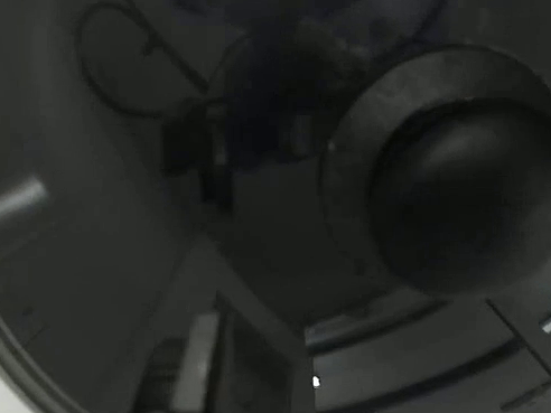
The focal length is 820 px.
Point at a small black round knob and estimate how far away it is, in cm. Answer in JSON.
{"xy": [473, 180], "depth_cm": 17.8}
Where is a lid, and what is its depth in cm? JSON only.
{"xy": [249, 21], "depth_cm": 29.4}
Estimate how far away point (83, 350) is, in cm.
26.4
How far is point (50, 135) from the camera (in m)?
0.283
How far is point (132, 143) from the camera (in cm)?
30.2
